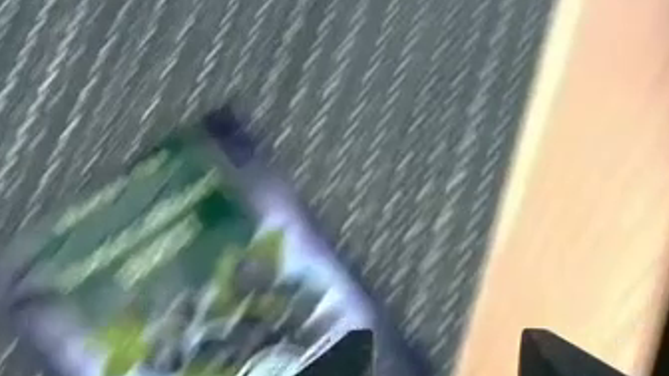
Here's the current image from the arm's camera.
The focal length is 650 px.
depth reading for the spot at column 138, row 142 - 148 mm
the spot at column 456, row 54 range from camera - 174 mm
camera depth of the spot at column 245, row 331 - 141 mm
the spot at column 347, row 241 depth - 153 mm
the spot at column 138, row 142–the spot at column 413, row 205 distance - 66 mm
